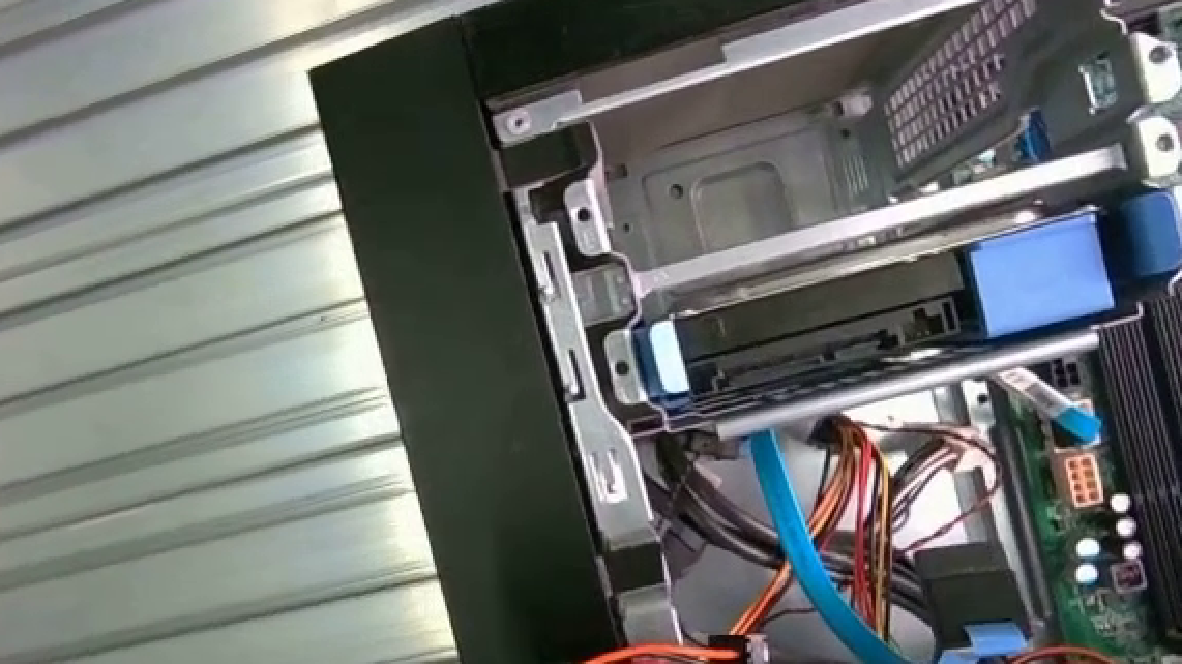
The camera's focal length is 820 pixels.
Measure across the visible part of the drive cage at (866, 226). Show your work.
True size ≈ 8.7 cm
Endpoints: (802, 17), (916, 387)
Size in pixels = √((916 − 802)² + (387 − 17)²) = 387 px
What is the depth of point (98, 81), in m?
0.371
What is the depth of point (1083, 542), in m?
0.301
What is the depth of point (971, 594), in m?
0.134
